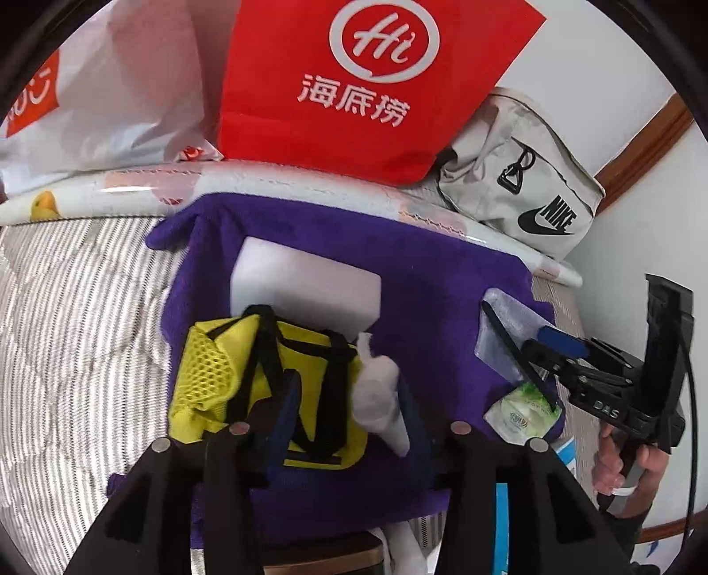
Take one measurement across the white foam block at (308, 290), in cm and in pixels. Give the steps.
Physical span ≈ 8.1 cm
Edge pixels: (231, 274), (380, 306)
Span in pixels = √((380 - 231)² + (306 - 274)²) = 152 px
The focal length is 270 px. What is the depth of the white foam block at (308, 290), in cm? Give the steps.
Distance from the camera = focal length × physical span / span in pixels = 270 × 8.1 / 152 = 14.4 cm
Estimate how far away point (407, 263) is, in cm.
23.4
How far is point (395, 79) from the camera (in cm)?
16.2
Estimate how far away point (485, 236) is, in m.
0.264
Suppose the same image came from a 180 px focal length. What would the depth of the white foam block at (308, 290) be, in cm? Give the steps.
Distance from the camera = focal length × physical span / span in pixels = 180 × 8.1 / 152 = 9.6 cm
